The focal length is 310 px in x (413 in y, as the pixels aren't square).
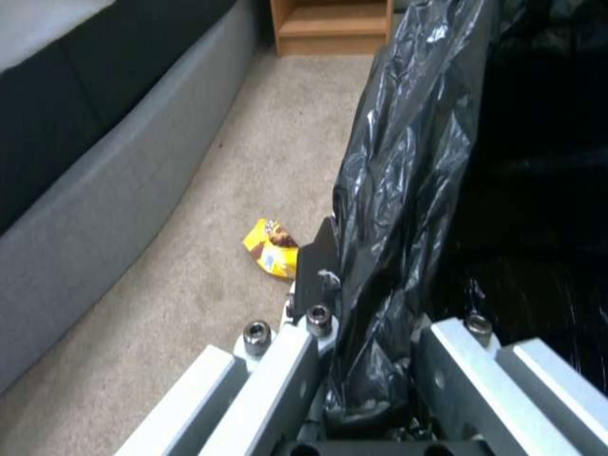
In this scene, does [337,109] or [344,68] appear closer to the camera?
[337,109]

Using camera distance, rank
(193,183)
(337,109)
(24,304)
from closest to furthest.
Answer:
(24,304), (193,183), (337,109)

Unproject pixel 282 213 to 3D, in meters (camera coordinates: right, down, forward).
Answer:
(-0.045, -0.029, 0.659)

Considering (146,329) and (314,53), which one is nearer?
(146,329)

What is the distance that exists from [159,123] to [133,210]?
0.14 metres

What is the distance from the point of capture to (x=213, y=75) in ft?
2.64

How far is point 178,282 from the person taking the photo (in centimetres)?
58.7

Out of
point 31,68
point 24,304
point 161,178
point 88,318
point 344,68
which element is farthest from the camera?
point 344,68

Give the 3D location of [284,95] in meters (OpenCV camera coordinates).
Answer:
(-0.062, -0.316, 0.951)

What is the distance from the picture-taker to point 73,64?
1.547 ft

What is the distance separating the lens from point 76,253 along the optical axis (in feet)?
1.71

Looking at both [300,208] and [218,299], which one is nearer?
[218,299]

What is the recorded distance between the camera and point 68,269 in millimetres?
518

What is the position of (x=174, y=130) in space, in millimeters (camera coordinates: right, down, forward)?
(-284, -167, 672)

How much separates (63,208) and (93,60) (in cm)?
18.7

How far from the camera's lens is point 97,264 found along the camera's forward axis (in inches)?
22.16

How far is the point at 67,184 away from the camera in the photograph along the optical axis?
487mm

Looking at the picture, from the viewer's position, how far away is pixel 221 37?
32.68 inches

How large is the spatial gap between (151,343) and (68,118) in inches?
11.90

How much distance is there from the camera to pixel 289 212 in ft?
2.16

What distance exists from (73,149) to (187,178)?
0.866 feet

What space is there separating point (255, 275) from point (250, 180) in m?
0.23

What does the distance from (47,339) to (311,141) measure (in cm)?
62.0
